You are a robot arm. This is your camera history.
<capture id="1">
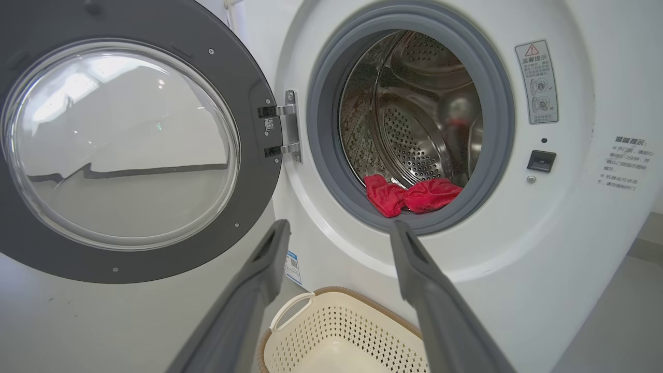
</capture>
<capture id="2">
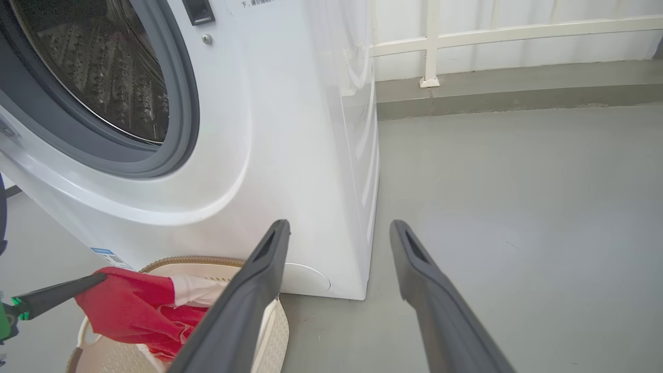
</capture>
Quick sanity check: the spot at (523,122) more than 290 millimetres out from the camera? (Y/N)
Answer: Y
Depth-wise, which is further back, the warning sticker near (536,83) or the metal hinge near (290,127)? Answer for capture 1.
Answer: the metal hinge
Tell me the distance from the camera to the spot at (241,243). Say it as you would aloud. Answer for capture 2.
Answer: three hundred sixty-nine millimetres
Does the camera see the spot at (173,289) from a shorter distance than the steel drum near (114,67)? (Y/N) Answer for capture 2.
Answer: Y
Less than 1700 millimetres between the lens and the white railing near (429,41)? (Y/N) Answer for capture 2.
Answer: Y
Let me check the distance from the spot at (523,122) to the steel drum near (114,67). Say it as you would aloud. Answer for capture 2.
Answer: one thousand twenty-nine millimetres
